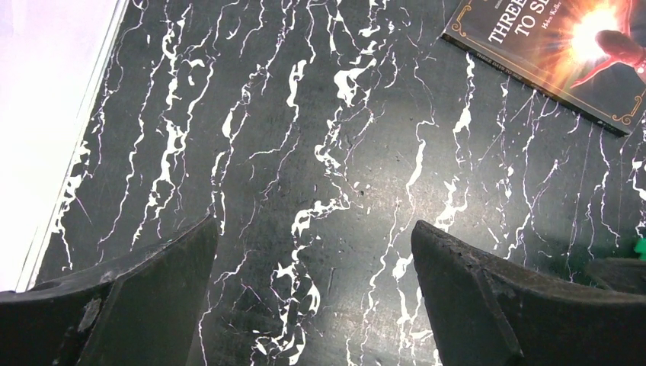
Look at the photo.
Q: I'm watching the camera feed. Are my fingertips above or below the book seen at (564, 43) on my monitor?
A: Below
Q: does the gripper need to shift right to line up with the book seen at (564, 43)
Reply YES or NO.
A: YES
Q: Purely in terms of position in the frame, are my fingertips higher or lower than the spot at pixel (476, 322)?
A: Higher
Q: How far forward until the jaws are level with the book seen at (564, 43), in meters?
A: About 0.240 m
